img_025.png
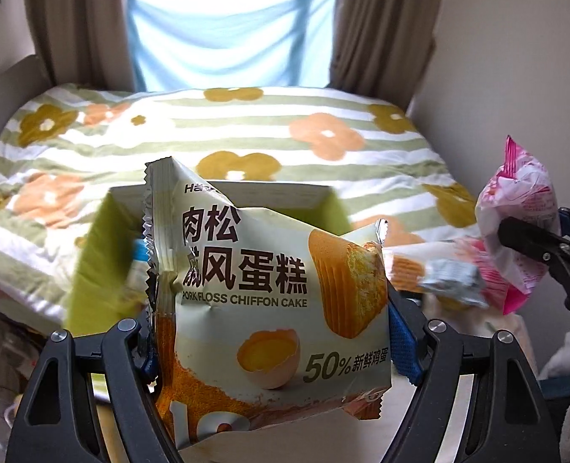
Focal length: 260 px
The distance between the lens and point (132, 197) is 33 cm.
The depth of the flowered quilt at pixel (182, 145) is 89 cm.
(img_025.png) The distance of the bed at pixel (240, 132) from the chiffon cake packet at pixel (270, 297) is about 99 cm.
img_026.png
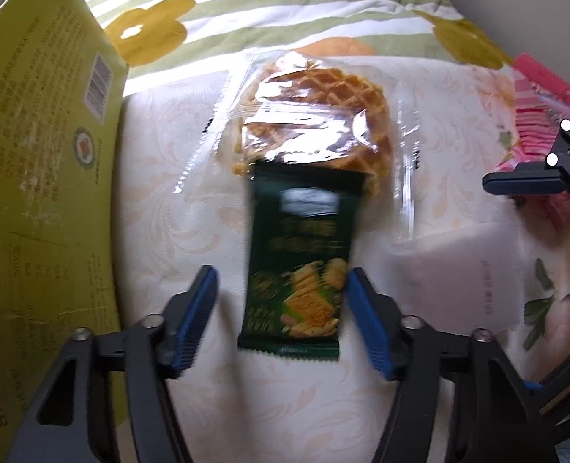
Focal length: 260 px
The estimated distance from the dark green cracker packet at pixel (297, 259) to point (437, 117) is 15 cm.
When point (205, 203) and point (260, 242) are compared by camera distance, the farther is point (205, 203).
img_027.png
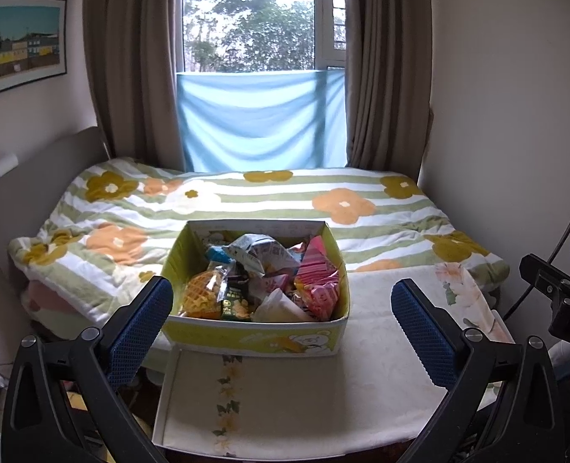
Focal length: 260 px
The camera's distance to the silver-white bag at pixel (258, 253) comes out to 49 cm.
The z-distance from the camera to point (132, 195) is 128 cm.
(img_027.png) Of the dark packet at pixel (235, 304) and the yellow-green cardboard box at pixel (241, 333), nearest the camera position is the yellow-green cardboard box.
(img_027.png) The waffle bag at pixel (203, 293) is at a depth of 45 cm.
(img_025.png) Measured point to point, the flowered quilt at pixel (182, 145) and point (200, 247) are 94 cm apart.
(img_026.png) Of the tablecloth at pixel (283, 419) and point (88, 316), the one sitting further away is the tablecloth at pixel (283, 419).
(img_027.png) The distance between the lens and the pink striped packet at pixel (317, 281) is 44 cm.
